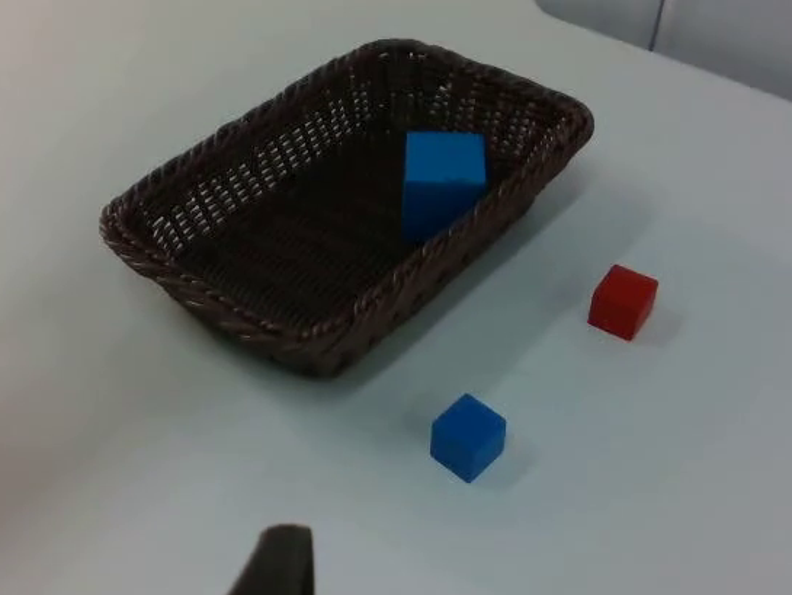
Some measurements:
From the viewpoint of this photo, the basket is 24 in away.
From the viewpoint of this photo, the small blue block at pixel (468, 432) is 18 in away.
From the viewpoint of this photo, the small red block at pixel (624, 297) is 21 in away.
The distance separating the small red block at pixel (624, 297) and the small blue block at pixel (468, 432) is roughly 6 in.
